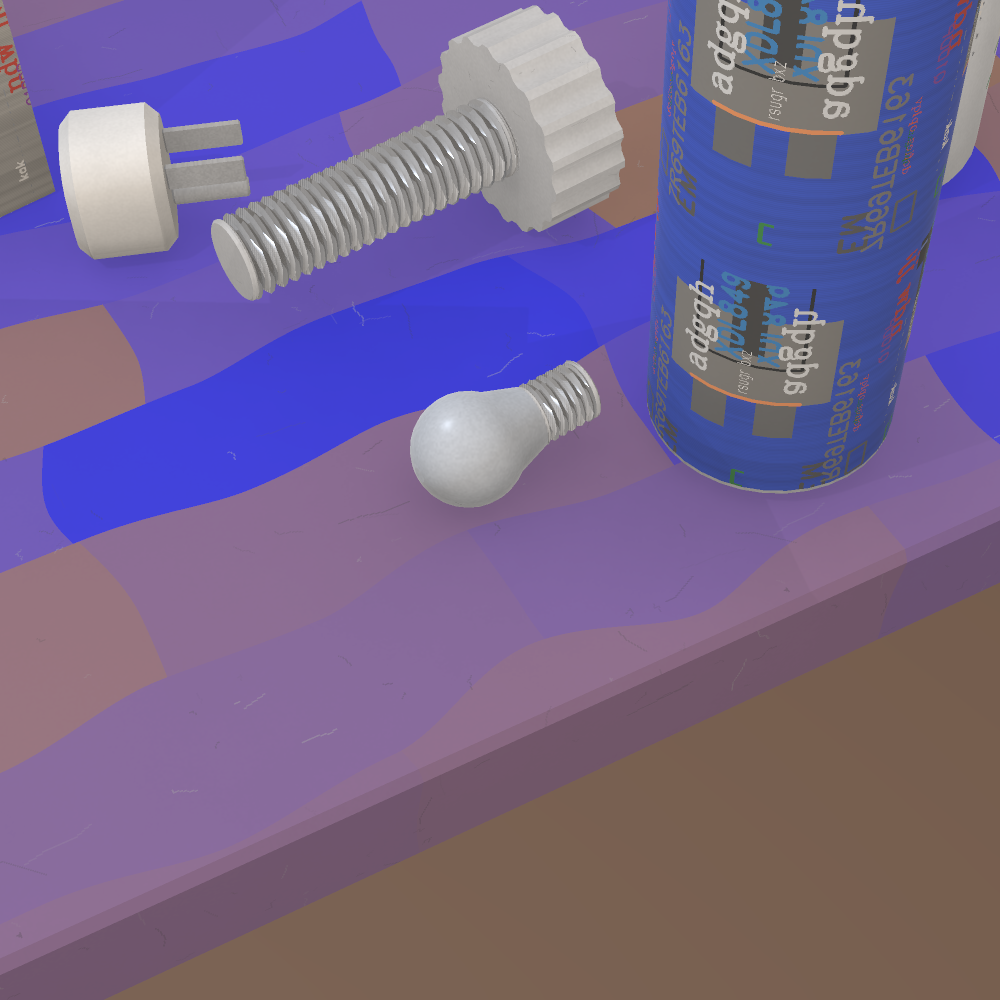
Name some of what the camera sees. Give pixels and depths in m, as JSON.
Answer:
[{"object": "charger", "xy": [139, 176], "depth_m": 0.422}, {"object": "bolt", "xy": [488, 137], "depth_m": 0.425}]

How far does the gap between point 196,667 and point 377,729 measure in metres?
0.039

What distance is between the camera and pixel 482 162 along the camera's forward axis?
0.426 meters

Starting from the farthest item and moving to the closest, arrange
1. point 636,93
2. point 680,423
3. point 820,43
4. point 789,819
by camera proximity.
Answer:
1. point 789,819
2. point 636,93
3. point 680,423
4. point 820,43

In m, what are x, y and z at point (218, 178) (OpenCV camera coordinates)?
(-0.065, -0.074, 0.433)

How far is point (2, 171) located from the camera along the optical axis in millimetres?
446

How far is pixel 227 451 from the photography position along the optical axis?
408 millimetres

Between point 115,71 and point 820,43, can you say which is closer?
point 820,43

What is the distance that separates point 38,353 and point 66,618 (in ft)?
0.247

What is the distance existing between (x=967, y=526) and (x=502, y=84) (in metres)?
0.140

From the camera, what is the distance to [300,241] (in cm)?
40.9

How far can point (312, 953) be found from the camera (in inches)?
39.66

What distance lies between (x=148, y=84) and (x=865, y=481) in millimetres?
215

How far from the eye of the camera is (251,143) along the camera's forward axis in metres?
0.471

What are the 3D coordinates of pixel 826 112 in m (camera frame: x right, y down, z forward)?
(0.054, -0.064, 0.313)

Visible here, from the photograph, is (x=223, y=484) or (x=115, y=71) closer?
(x=223, y=484)

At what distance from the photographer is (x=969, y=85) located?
42.5cm

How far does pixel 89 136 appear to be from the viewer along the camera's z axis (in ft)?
1.388
